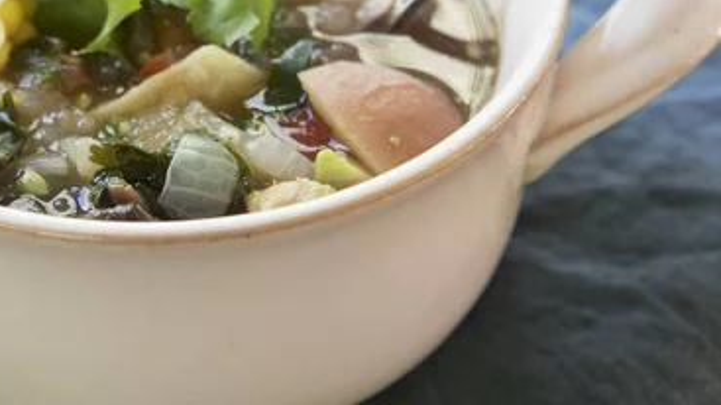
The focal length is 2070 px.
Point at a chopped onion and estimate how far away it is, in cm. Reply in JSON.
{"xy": [199, 179], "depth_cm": 33.7}
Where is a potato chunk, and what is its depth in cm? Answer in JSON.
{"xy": [380, 111], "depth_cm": 35.8}
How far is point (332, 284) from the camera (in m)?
0.319
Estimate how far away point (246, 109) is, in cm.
37.0
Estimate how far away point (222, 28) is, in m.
0.375
